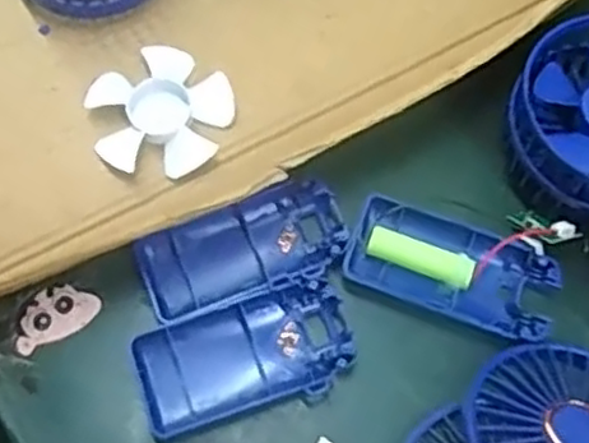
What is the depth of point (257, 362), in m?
0.35
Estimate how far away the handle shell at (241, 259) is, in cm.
37.8
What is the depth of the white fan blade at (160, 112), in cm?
41.3
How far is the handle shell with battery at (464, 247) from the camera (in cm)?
37.6
